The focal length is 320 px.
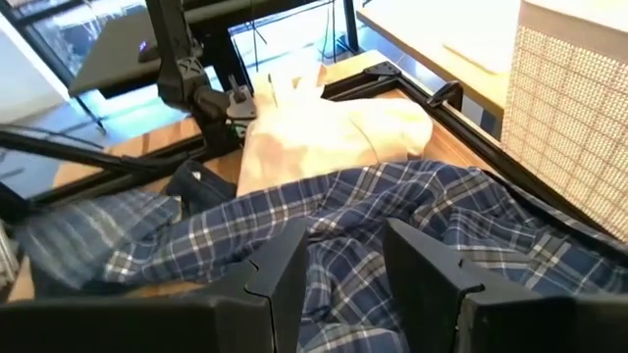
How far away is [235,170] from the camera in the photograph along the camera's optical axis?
1.865 feet

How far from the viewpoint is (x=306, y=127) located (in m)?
0.49

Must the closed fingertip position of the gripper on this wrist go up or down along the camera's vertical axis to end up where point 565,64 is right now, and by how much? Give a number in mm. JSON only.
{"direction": "up", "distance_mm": 130}

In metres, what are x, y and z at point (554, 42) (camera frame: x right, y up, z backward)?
(0.232, 0.133, -0.309)

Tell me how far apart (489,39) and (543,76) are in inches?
18.40

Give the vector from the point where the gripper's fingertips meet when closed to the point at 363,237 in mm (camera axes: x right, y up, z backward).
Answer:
(41, -50, -253)

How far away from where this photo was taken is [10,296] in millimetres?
469

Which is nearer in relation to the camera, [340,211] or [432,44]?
[340,211]

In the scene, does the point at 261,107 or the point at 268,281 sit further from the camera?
the point at 261,107

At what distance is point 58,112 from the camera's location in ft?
9.72

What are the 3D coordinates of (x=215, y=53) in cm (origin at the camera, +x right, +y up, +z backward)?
(-28.1, 33.9, -86.2)

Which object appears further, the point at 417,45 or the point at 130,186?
the point at 417,45

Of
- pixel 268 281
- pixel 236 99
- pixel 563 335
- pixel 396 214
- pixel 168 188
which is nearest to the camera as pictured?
pixel 563 335

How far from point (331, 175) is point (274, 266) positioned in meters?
0.34

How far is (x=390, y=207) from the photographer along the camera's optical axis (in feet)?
1.22

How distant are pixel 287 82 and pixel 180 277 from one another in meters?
0.38

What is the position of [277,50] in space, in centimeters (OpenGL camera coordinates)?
(-39.6, 122.4, -304.5)

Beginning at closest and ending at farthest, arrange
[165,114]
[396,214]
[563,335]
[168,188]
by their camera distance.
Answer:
[563,335], [396,214], [168,188], [165,114]

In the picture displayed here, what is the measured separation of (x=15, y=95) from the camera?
2.86 meters

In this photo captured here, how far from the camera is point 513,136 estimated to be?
42.2 cm

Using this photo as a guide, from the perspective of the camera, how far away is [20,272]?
49.9cm

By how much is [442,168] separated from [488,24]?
618mm

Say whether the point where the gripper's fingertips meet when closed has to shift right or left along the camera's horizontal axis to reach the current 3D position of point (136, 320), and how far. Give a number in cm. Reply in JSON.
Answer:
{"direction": "left", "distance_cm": 3.0}

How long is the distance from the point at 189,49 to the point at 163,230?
0.919 ft

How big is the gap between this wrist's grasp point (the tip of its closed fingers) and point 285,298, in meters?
0.04

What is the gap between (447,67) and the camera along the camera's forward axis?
0.68 meters

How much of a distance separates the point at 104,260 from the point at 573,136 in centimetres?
55.7
